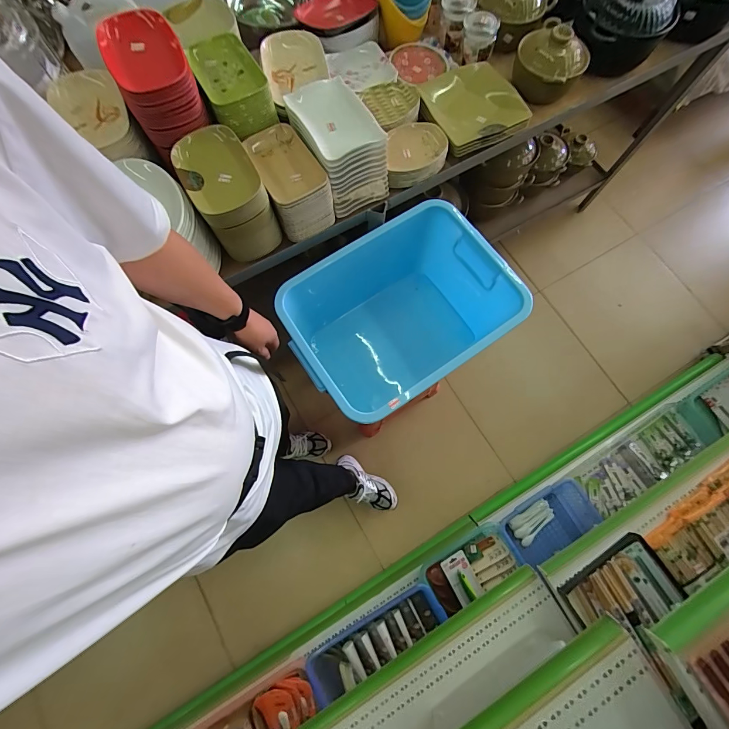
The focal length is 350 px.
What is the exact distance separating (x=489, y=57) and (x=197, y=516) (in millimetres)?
1245

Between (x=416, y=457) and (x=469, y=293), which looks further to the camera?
(x=416, y=457)

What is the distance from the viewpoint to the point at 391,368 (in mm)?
1072

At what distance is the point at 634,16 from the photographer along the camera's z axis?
0.835 meters

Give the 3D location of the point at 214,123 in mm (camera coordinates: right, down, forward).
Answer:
(-296, -474, 682)

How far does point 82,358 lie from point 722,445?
1.273 metres

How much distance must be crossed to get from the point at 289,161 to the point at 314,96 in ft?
0.467

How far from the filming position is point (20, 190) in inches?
7.81

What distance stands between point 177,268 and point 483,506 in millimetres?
1202

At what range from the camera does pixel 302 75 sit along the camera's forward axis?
0.810m

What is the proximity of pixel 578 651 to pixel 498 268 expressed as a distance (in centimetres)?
72.4

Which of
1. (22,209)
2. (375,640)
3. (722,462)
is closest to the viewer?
(22,209)

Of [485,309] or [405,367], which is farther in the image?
[405,367]

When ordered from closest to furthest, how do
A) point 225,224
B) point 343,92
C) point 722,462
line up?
point 225,224
point 343,92
point 722,462

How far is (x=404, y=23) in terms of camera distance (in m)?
0.896

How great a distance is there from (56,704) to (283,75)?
6.431ft

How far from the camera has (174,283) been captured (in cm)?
44.5

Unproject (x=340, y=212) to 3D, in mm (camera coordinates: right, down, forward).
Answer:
(-54, -345, 787)

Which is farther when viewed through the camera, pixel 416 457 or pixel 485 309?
pixel 416 457

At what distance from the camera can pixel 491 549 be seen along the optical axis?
3.535 feet

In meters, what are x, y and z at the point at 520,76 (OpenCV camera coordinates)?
(0.412, -0.760, 0.915)

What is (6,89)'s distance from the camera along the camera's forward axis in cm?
19.4

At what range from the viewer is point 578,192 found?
4.814 feet
